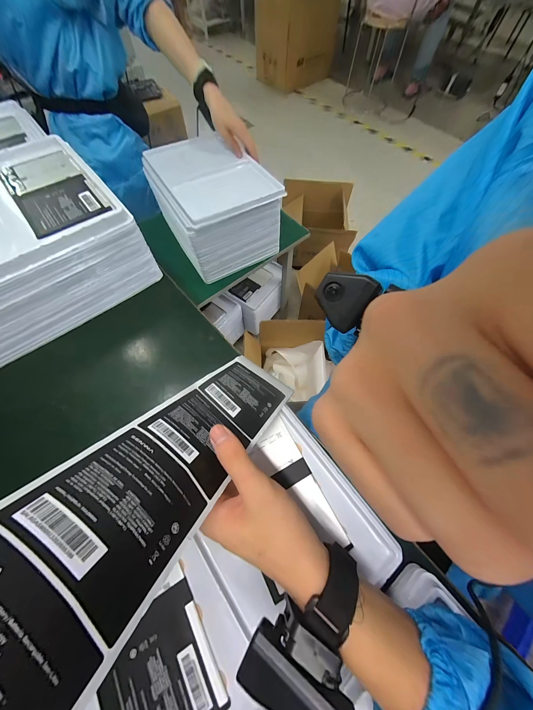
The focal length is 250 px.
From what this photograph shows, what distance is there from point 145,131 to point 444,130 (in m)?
2.235

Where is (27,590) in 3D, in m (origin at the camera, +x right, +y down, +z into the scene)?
(-0.093, 0.092, 0.096)

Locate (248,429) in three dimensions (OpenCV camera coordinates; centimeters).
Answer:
(-2.0, 7.9, 26.1)

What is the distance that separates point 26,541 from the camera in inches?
4.22

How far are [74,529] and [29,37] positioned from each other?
99.2 cm

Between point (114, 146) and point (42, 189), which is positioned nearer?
point (42, 189)

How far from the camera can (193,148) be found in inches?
25.76

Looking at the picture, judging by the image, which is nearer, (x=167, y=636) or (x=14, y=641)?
(x=14, y=641)

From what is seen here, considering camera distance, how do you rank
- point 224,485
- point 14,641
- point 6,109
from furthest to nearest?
point 6,109
point 224,485
point 14,641

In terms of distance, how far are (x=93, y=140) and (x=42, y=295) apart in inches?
26.35

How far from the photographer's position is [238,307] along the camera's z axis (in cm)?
90.5

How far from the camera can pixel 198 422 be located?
0.732 ft

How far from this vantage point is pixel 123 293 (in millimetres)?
382

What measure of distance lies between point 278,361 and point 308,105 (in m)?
2.192

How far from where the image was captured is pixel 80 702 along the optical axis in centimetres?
8.9

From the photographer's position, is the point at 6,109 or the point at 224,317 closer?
the point at 6,109

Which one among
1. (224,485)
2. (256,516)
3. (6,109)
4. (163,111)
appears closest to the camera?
(256,516)

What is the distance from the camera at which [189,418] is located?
8.60 inches

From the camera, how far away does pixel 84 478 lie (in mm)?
138

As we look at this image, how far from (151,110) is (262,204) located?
3.143 ft

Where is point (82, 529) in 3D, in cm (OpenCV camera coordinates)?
(-8.9, 8.5, 11.9)

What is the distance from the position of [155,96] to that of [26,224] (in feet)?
3.968

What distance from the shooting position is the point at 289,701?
0.143 metres
